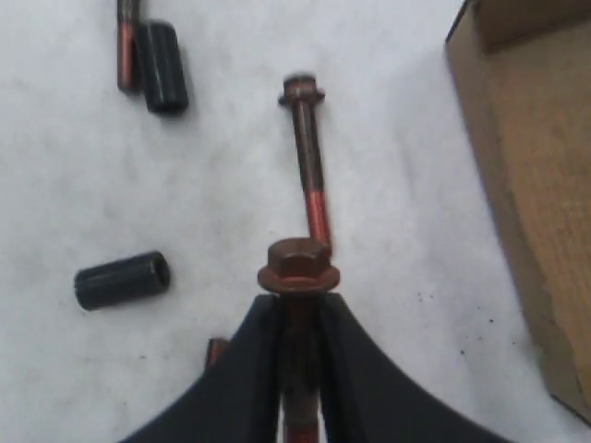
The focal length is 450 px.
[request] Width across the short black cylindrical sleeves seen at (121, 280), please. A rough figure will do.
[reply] Around 2 cm
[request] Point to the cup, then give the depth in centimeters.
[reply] Cup not visible
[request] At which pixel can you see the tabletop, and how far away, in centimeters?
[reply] (186, 185), 20 cm
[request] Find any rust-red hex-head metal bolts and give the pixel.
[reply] (310, 157)
